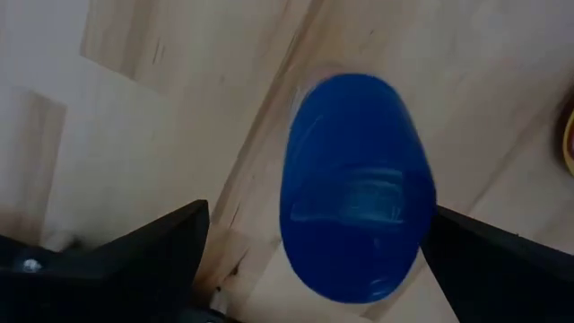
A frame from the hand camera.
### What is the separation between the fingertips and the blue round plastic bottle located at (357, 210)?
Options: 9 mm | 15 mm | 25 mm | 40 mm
40 mm

